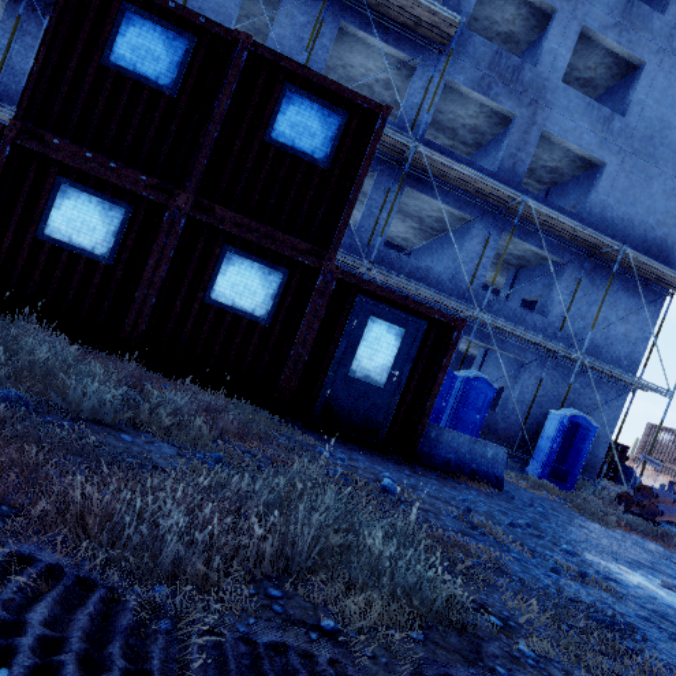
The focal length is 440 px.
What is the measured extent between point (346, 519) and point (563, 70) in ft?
63.2

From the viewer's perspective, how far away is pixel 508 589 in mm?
3338

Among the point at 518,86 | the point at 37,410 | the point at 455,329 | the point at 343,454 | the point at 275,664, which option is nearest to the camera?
the point at 275,664

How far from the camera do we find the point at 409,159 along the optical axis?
13.8 metres

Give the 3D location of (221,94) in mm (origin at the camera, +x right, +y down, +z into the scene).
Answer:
(-1723, -3555, 6629)

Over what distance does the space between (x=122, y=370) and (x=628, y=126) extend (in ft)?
65.5

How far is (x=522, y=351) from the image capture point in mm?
16664

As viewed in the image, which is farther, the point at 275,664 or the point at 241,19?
the point at 241,19

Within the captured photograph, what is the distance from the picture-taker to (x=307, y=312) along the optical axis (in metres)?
6.94

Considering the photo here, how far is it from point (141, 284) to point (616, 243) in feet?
50.6

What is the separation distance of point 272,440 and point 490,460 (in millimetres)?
4859

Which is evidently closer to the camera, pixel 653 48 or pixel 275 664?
pixel 275 664

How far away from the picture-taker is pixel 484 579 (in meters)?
3.34

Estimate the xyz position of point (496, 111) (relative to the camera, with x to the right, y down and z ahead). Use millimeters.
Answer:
(5980, -8526, 17391)

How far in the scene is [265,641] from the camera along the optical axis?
1721 millimetres

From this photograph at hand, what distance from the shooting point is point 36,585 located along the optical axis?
59.8 inches

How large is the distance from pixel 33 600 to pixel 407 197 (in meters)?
17.8

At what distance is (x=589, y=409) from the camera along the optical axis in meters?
17.3

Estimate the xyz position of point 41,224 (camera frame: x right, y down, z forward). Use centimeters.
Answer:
(-423, -160, 621)

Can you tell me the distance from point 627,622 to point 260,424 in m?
4.23

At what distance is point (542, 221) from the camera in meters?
15.9

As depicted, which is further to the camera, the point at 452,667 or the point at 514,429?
the point at 514,429

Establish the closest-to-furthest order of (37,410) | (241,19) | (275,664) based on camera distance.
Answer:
1. (275,664)
2. (37,410)
3. (241,19)
